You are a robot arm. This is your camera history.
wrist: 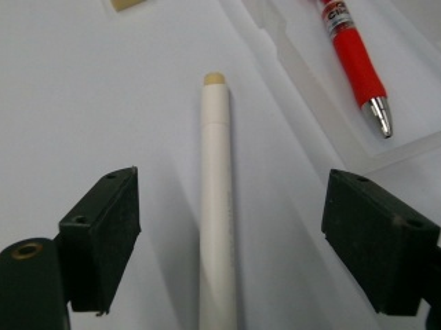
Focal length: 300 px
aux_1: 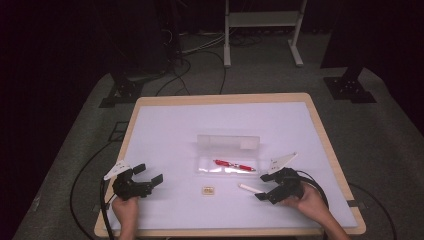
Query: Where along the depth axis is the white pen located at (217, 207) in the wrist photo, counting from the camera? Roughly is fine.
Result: 115 millimetres.
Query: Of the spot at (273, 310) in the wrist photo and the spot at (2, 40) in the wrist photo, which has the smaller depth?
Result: The spot at (273, 310) in the wrist photo.
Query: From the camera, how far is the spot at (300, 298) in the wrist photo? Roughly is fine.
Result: 108 millimetres.
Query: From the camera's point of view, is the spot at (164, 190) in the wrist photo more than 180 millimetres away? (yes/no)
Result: No.
